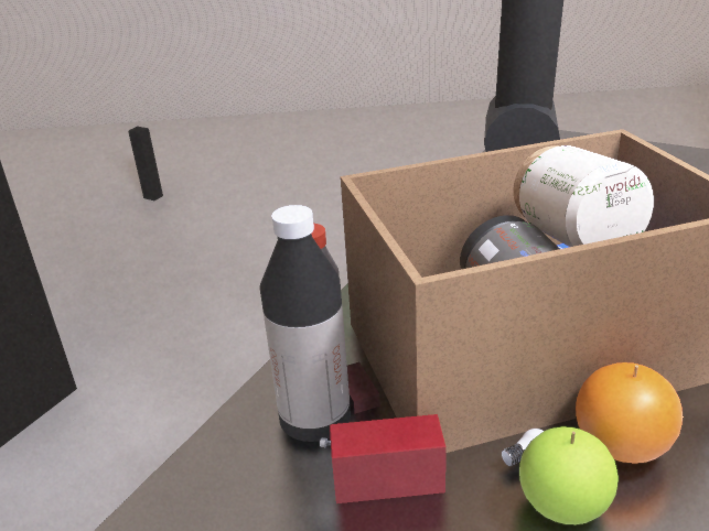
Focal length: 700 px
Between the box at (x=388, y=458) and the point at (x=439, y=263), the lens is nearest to the box at (x=388, y=458).
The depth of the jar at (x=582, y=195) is 54.6 centimeters.
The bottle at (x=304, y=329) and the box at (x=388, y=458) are 11.4 centimeters apart.
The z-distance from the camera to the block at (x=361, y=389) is 63.0 centimeters.
